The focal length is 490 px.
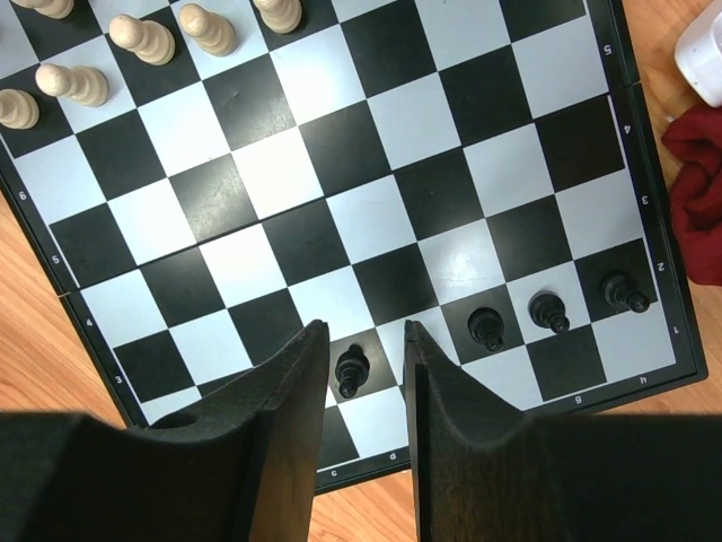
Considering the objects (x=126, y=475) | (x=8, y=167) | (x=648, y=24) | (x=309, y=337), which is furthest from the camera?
(x=8, y=167)

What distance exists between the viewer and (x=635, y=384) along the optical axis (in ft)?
0.74

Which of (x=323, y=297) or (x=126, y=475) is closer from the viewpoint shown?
(x=126, y=475)

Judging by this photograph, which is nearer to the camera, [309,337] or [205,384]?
[309,337]

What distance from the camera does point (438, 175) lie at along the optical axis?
20.8 centimetres

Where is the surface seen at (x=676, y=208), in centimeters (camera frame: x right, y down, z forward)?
(13.6, -2.7, 20.1)

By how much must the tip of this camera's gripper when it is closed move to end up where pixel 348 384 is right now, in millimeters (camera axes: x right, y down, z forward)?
(-7, 31, 66)

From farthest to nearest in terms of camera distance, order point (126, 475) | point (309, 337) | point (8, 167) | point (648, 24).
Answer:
1. point (8, 167)
2. point (648, 24)
3. point (309, 337)
4. point (126, 475)

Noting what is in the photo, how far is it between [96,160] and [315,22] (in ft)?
0.38

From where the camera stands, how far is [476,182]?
208 mm

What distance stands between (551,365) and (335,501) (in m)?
0.14

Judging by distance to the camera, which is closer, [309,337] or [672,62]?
[309,337]

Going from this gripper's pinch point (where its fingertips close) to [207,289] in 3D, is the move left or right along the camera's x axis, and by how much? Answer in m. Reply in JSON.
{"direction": "left", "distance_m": 0.073}

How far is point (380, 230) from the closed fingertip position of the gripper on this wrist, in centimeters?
7.7

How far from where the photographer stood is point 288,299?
228 millimetres

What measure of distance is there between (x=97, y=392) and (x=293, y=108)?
18.6 centimetres

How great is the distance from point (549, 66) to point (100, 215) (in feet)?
0.68

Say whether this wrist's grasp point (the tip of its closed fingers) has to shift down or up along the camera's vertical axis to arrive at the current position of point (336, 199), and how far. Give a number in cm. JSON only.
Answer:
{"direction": "up", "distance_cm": 5.0}

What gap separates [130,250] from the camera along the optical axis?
229 millimetres

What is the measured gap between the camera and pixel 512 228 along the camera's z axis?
0.21m

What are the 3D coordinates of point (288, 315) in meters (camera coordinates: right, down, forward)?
(-0.034, 0.021, 0.230)

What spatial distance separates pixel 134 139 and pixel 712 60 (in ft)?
0.78

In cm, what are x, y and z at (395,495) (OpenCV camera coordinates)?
(1.9, 12.4, 26.8)

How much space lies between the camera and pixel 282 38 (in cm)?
20.0

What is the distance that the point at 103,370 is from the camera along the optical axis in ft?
0.81

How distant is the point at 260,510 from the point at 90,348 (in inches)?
8.29

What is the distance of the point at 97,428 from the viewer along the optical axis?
0.04m
